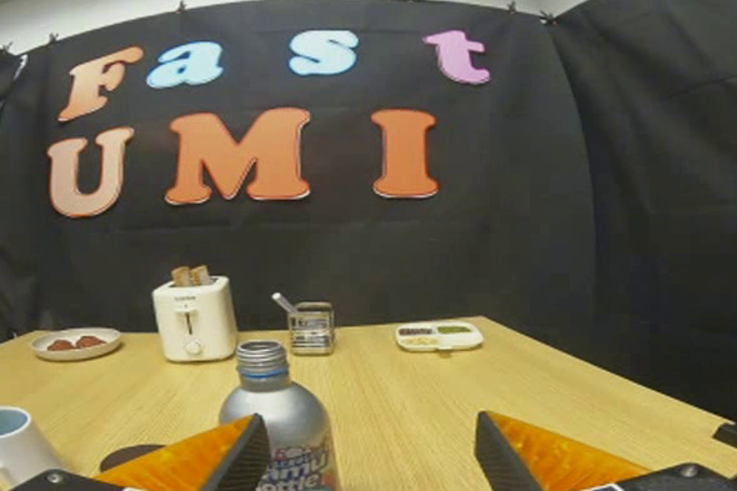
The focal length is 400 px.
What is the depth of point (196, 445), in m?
0.117
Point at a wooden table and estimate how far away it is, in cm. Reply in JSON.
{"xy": [412, 489], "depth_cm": 30.6}
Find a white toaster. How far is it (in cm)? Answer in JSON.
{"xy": [194, 317], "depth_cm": 71.8}
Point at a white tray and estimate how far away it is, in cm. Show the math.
Position in the image: (439, 336)
Edges: (395, 336), (482, 336)
Apparent size = 482 - 395 = 87 px
Real size: about 17.2 cm
Distance from the camera = focal length * real size / apparent size = 400 * 17.2 / 87 = 79.1 cm
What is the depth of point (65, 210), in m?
0.907
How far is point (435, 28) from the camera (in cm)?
94.1
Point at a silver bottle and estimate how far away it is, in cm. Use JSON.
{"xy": [287, 445], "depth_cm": 21.3}
